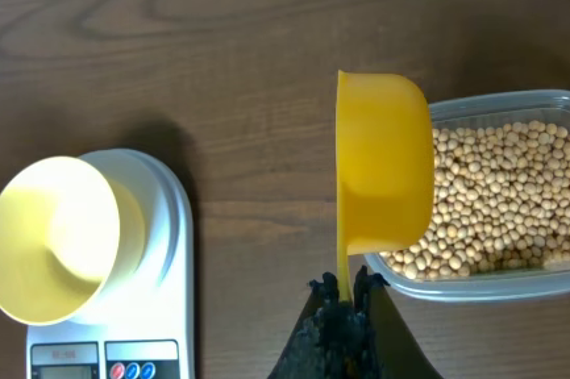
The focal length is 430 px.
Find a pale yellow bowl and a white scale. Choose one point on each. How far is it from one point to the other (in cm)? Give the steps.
Pale yellow bowl: pixel (51, 236), depth ≈ 34.9 cm
White scale: pixel (112, 355), depth ≈ 34.0 cm
Difference in the image plane ≈ 10.9 cm
Depth difference = 34.9 - 34.0 = 0.9 cm
Straight-line distance = √(difference in the image plane² + depth difference²) = √(10.9² + 0.9²) = 10.9 cm
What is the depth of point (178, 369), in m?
0.326
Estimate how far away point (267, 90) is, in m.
0.383
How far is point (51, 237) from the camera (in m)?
0.349
